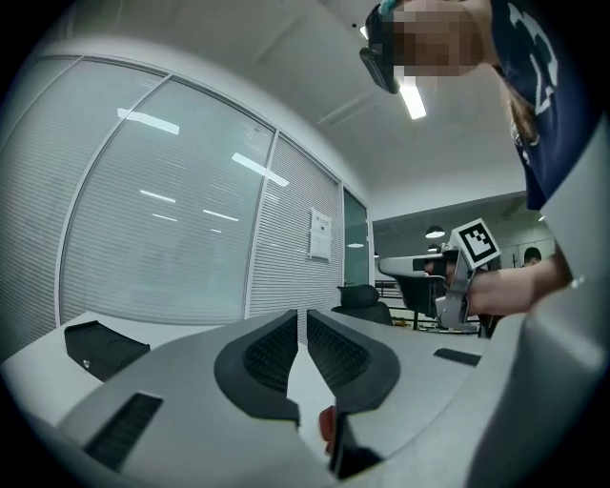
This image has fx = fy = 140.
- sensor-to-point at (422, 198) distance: 1960 millimetres
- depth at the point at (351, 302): 859 millimetres
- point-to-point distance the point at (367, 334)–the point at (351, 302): 904 millimetres
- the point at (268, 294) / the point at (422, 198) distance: 2683 millimetres
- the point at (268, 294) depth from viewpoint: 940 millimetres
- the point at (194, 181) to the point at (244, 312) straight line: 838 millimetres
